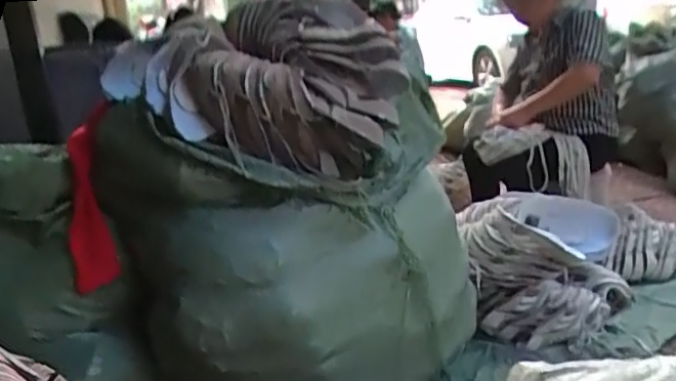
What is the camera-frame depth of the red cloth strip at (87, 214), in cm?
116.6
